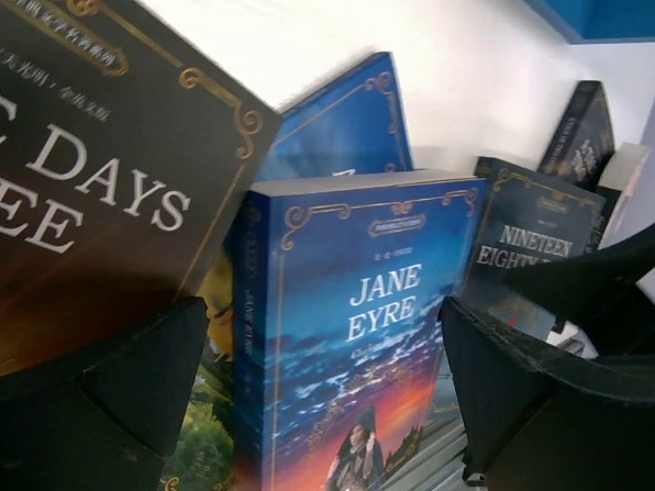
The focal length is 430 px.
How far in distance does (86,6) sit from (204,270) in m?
0.086

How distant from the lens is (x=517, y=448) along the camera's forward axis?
3.35 inches

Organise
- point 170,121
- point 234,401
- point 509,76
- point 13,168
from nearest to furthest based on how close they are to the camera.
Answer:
1. point 13,168
2. point 170,121
3. point 234,401
4. point 509,76

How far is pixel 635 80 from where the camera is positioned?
0.529 m

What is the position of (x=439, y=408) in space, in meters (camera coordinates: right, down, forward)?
(0.091, 0.132, 0.342)

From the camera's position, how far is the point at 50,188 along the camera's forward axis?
12.1 cm

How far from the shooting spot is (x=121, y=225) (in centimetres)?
13.5

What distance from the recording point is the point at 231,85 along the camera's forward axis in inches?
5.87

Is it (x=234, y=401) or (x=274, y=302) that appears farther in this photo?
(x=234, y=401)

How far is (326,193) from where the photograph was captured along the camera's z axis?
0.553 ft

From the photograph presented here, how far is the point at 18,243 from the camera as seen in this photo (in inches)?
4.69

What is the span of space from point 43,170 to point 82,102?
22 millimetres

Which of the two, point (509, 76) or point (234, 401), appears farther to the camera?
point (509, 76)

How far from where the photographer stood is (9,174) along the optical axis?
11.5 cm

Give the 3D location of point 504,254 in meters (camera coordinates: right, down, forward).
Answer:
(0.137, 0.007, 0.328)

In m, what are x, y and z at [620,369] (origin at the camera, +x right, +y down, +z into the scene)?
(0.141, 0.060, 0.199)

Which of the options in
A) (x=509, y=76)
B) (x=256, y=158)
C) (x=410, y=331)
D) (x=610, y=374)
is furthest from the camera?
(x=509, y=76)

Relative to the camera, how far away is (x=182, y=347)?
5.03 inches

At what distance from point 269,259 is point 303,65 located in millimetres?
87

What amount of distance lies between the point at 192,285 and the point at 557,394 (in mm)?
124

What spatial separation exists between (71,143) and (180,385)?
75mm

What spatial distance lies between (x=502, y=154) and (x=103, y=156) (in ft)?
0.969

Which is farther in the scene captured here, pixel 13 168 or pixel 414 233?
pixel 414 233
